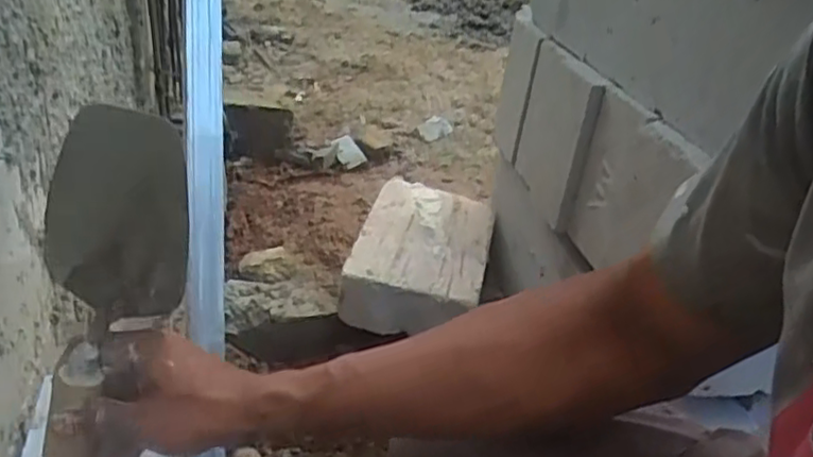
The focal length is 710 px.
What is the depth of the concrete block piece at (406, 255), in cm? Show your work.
Edges: (423, 184), (380, 334)
Actual size ≈ 25.0 cm
Size in the image = √((423 - 380)² + (334 - 184)²) = 156 px
Depth = focal length · actual size / size in the image = 710 · 25.0 / 156 = 113.8 cm
